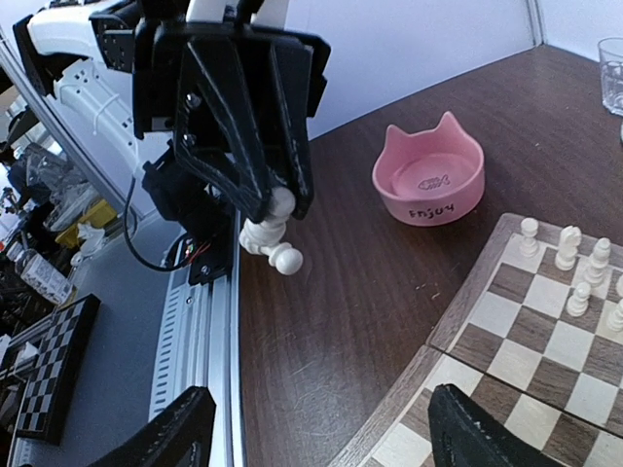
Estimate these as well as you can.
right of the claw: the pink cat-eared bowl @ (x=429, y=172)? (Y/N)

Y.

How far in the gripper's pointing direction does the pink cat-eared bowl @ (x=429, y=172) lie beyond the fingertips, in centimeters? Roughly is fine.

31 cm.

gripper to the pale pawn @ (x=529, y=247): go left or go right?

Right.

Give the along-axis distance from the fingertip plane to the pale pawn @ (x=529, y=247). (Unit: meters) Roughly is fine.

0.14 m.

